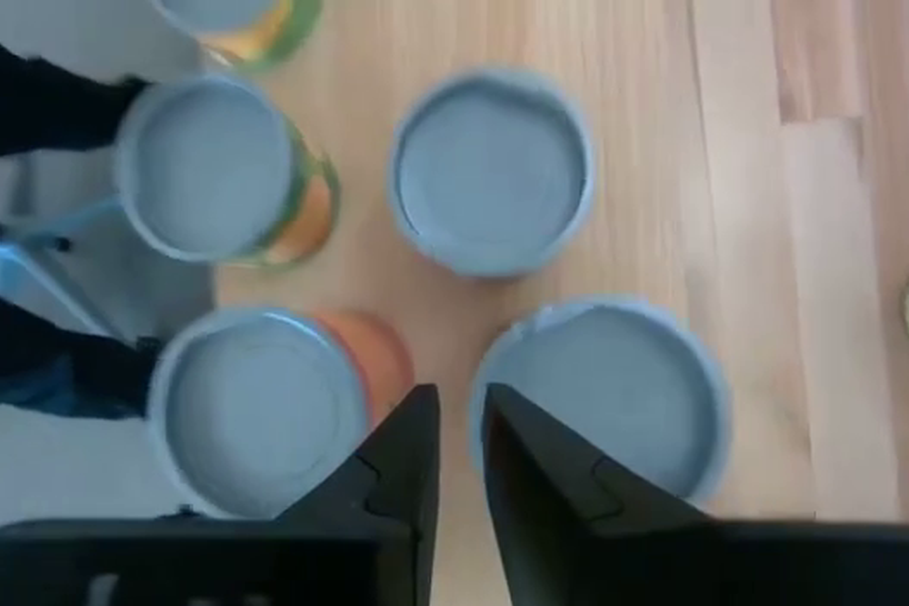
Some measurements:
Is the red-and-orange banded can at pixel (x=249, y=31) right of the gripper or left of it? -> My answer: left.
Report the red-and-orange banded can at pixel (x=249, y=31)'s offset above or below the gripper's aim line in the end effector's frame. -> Go 3.3 inches up.
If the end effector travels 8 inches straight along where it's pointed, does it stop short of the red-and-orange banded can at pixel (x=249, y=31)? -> No
